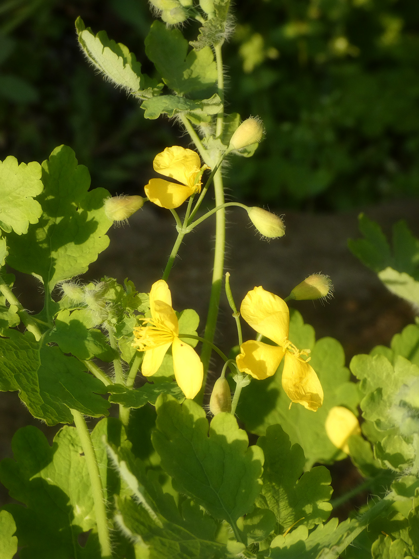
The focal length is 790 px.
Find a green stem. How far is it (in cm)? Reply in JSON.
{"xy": [216, 278], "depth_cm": 19.9}
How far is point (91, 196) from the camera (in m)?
0.197
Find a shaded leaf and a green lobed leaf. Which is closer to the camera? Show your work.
Shaded leaf: pixel (63, 223), depth ~ 19.7 cm
Green lobed leaf: pixel (297, 417), depth ~ 22.4 cm
Compare the depths: 19.7 < 22.4
Answer: shaded leaf
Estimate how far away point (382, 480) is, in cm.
21.8
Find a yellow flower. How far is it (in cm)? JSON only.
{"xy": [271, 356], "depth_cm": 18.4}
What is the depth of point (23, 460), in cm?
20.0
